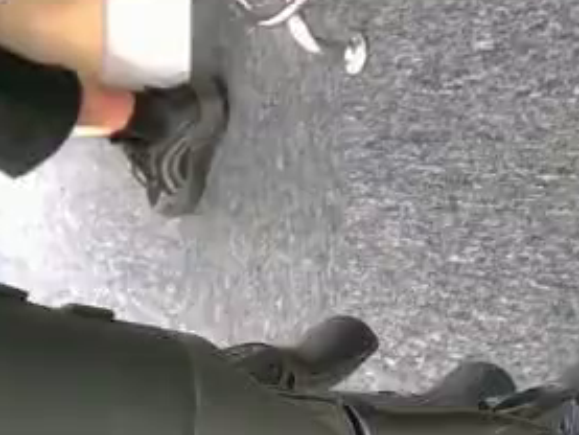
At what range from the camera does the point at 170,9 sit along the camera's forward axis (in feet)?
4.57

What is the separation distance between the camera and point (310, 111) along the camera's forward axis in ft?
3.47

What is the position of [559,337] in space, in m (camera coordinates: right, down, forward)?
(0.233, 0.105, 0.757)

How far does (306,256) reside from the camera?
108.3 cm

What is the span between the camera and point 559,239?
74.9 cm

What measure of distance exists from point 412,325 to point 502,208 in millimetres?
182

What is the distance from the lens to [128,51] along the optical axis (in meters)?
1.44

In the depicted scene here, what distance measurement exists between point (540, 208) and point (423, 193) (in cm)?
15.8

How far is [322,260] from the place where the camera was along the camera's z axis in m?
1.06

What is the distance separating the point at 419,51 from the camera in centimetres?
89.2

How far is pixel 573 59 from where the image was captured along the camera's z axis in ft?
2.38

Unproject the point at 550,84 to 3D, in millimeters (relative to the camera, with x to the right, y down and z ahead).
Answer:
(223, -114, 748)

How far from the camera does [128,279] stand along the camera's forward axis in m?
1.52

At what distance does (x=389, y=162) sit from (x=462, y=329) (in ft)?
0.64

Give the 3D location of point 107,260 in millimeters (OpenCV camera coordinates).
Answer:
(-292, 71, 1593)
